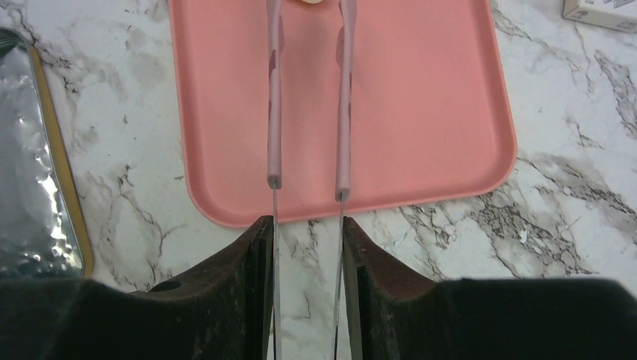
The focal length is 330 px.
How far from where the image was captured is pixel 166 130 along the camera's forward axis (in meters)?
0.223

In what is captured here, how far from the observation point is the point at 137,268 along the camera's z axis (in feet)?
0.701

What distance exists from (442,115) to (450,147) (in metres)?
0.024

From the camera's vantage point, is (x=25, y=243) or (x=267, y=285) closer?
(x=267, y=285)

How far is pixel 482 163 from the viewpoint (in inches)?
8.97

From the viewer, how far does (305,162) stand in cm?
22.3

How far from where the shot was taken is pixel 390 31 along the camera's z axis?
23.4 cm

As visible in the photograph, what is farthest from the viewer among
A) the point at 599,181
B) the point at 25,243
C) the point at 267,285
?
the point at 599,181

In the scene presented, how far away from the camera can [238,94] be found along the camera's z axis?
226 millimetres

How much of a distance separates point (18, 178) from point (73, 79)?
0.246ft

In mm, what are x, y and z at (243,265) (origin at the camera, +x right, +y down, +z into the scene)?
(-21, 23, 89)

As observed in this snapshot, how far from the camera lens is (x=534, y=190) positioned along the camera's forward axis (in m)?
0.231

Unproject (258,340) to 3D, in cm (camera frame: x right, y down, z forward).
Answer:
(-1.9, 4.9, 10.0)

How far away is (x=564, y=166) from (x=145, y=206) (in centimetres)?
29.6

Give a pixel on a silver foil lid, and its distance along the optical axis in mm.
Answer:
(31, 187), 212 mm

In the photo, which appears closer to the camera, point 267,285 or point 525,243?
point 267,285

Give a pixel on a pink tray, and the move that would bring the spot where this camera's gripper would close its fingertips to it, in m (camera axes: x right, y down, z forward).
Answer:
[420,112], offset (0.075, -0.068, 0.080)

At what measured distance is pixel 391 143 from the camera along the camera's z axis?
0.743 ft

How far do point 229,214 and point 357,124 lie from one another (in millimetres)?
107
